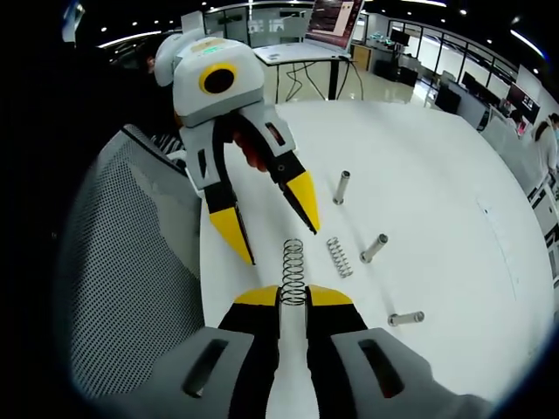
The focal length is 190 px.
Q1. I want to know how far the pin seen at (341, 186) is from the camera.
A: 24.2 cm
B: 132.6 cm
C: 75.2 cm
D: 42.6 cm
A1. A: 24.2 cm

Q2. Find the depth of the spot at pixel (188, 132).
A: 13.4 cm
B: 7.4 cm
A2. A: 13.4 cm

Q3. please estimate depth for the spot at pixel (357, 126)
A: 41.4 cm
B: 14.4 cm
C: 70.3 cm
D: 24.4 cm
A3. A: 41.4 cm

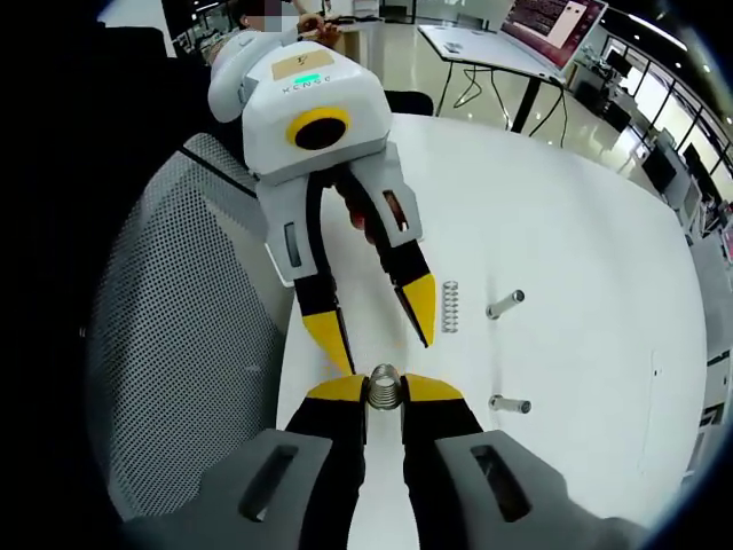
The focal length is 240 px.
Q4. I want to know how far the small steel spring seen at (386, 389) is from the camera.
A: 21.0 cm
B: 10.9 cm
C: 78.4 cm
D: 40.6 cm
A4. B: 10.9 cm

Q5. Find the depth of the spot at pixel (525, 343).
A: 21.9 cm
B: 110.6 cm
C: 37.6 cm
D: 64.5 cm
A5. A: 21.9 cm

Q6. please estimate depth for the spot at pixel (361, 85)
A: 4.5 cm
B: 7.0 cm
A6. B: 7.0 cm

